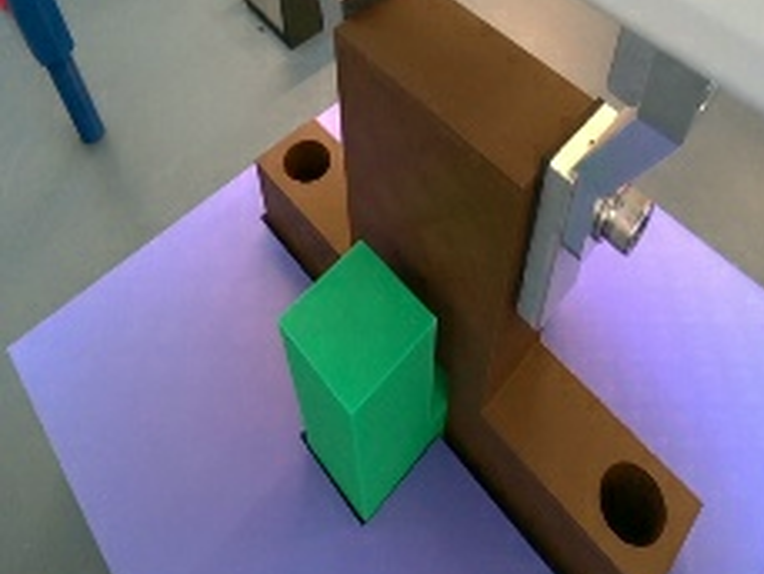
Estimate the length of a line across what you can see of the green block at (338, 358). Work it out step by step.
Actual span ≈ 6.0 cm
Endpoints: (288, 308), (425, 445)
Span in the image = √((425 − 288)² + (445 − 308)²) = 194 px
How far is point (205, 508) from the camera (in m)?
0.17
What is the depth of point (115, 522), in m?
0.17
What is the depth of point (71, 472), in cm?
17.3
